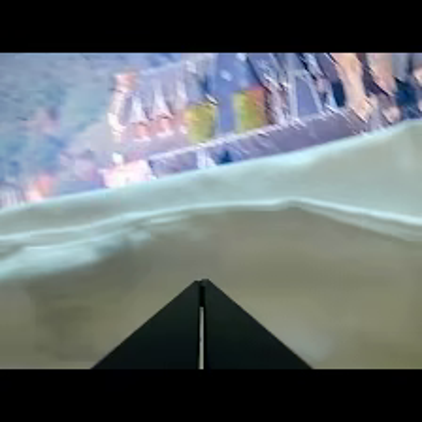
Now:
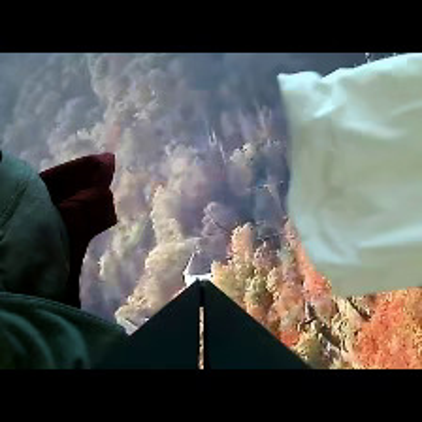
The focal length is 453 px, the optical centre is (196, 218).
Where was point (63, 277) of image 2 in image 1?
out of view
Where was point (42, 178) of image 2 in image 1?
out of view
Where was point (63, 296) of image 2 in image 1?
out of view
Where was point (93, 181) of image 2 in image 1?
out of view
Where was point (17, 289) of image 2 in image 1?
out of view
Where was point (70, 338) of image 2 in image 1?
out of view
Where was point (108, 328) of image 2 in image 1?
out of view
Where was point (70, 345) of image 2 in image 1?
out of view
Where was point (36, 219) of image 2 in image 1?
out of view
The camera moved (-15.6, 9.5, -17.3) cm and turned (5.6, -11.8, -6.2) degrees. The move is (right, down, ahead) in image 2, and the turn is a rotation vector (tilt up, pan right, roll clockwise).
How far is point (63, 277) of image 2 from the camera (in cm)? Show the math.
Same point in image 1: out of view, so can't triangulate
Depth by eye ≈ 42.0 cm
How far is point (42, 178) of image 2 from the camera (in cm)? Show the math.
Same point in image 1: out of view, so can't triangulate
Depth by eye ≈ 44.7 cm
